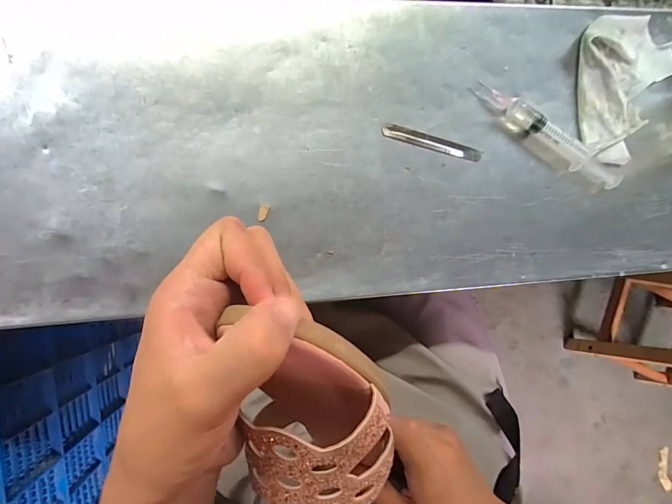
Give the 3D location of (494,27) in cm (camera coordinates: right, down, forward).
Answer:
(13.6, -19.3, 32.7)

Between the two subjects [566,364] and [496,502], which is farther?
[566,364]

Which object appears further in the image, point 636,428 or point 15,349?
point 636,428

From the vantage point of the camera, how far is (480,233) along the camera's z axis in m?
0.324

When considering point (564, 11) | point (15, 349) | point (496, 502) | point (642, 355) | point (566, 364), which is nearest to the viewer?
point (496, 502)

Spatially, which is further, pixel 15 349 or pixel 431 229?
pixel 15 349

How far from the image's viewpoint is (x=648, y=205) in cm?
35.5

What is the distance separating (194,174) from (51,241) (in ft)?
0.364

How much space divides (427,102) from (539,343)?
111.2 centimetres

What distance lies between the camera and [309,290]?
0.299 m

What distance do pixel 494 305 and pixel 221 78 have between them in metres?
1.058

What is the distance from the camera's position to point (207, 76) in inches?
11.47

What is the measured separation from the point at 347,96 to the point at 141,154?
166 millimetres

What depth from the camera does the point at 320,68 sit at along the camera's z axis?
0.996 ft

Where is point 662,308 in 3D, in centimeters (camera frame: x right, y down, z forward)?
(102.2, 17.7, 119.0)

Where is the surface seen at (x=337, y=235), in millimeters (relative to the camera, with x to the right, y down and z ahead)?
(1, -13, 306)

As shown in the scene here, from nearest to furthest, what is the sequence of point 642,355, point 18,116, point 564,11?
point 18,116, point 564,11, point 642,355

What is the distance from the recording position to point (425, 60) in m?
0.319

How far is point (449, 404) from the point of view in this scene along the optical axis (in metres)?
0.383

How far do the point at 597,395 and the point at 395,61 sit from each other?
4.300 ft

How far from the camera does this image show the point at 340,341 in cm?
17.2

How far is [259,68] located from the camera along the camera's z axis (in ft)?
0.972
